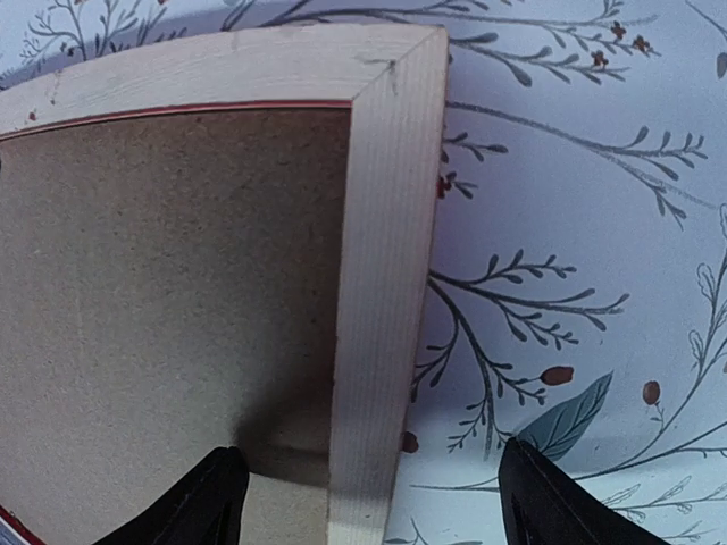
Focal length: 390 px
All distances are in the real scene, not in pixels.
d(the spot at 335,397, the spot at 68,42) ... 5.9 in
d(the spot at 267,61, the spot at 392,151) ... 1.3 in
d(the spot at 632,476, the spot at 306,345) ... 4.2 in
